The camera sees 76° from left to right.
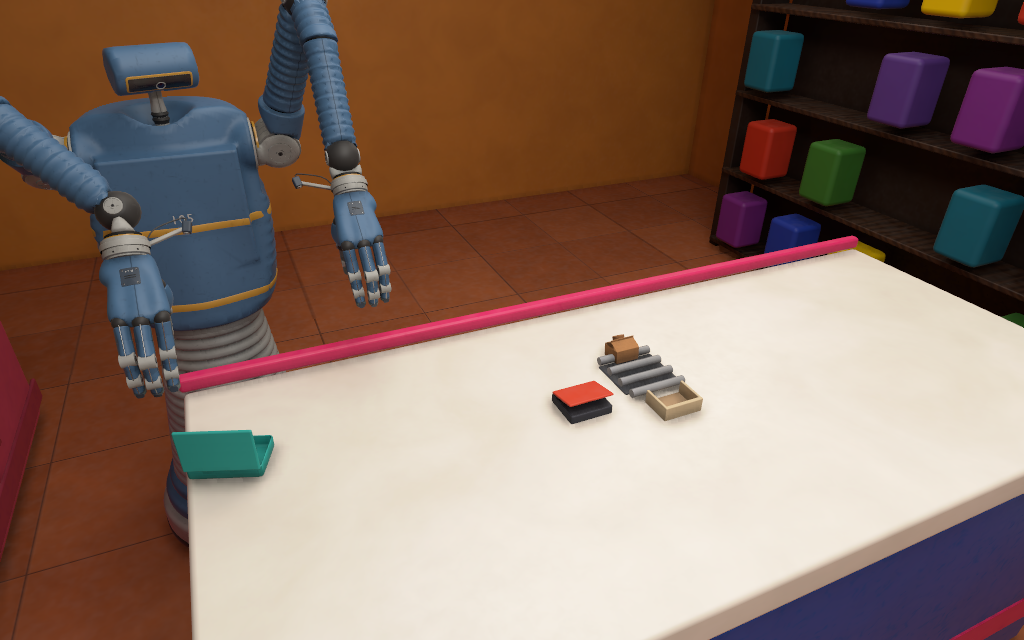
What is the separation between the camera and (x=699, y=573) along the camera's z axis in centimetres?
114.3

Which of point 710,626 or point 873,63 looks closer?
point 710,626

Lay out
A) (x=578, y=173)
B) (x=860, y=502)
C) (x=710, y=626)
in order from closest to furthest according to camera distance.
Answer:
(x=710, y=626) → (x=860, y=502) → (x=578, y=173)

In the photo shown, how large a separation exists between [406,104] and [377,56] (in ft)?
1.26

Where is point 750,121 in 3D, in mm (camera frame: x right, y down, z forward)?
(1570, -1307, 4310)

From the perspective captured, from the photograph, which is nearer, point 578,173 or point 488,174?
point 488,174

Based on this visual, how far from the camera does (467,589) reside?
3.634ft

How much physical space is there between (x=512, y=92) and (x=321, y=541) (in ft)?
14.69

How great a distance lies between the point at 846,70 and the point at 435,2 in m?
2.69

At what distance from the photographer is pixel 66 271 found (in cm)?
422.3

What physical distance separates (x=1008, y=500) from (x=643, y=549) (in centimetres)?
91.1

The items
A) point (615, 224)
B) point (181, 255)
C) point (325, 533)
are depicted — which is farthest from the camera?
point (615, 224)

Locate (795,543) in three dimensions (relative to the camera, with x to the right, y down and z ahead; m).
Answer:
(0.521, 0.411, 1.203)

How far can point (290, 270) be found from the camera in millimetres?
4284

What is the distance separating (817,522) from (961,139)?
8.110ft

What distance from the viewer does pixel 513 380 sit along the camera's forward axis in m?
1.63

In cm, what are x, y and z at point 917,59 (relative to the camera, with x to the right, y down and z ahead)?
(187.0, -120.1, 302.0)

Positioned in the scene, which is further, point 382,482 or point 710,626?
point 382,482

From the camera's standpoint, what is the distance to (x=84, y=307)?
382.3 centimetres

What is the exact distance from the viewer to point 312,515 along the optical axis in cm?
124.3

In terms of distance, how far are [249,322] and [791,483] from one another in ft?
5.30

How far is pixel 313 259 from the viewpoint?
4.43m

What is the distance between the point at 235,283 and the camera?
1955 mm
